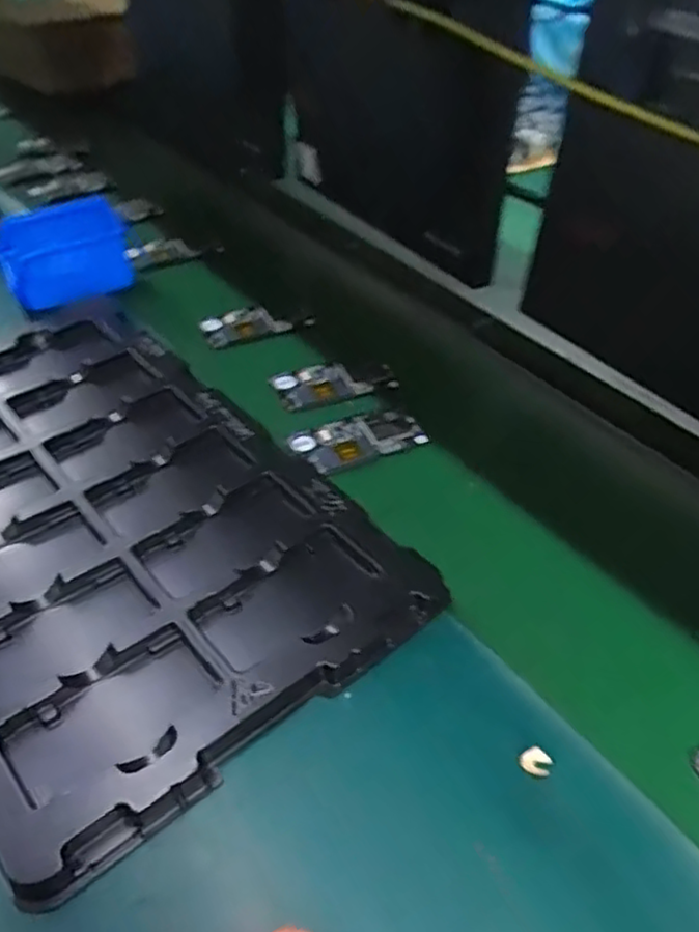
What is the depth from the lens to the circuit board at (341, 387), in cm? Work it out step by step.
Edges: (275, 393), (390, 371)
Physical size across the line of sight ≈ 12.3 cm
Apparent size = √((390 − 275)² + (393 − 371)²) = 117 px
Focal length ≈ 720 px
Distance = focal length × physical size ÷ apparent size = 720 × 12.3 ÷ 117 = 75.7 cm
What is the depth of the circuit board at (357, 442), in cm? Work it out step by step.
Edges: (300, 457), (416, 422)
Physical size across the line of sight ≈ 11.6 cm
Apparent size = √((416 − 300)² + (457 − 422)²) = 121 px
Distance = focal length × physical size ÷ apparent size = 720 × 11.6 ÷ 121 = 69.0 cm
